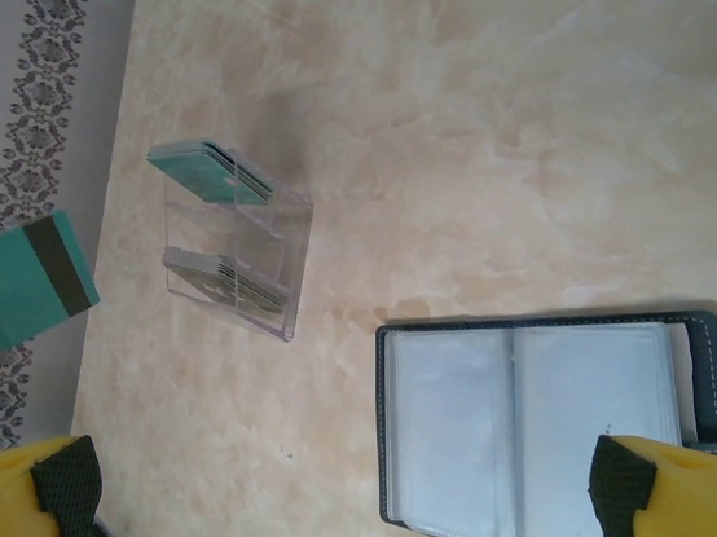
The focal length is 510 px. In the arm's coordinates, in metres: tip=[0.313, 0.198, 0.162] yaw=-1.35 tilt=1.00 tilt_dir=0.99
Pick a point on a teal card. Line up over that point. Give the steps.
Teal card: at (16, 276)
Where the gripper would land: (620, 416)
Offset right in the picture ≈ -0.201 m
Offset up in the picture ≈ 0.060 m
Picture right, in the arm's axes = (cos(yaw), sin(yaw)) = (cos(-1.35), sin(-1.35)) = (0.219, -0.976)
Picture up, in the arm's axes = (-sin(yaw), cos(yaw)) = (0.976, 0.219)
Move = offset right · picture right + offset up · picture up = -0.201 · (0.219, -0.976) + 0.060 · (0.976, 0.219) = (0.015, 0.209) m
Goal = tip + move = (0.313, 0.198) + (0.015, 0.209) = (0.328, 0.407) m
Length of the move = √(0.015² + 0.209²) = 0.210 m
Lined up already (within 0.02 m)? 0.210 ≥ 0.02, so no
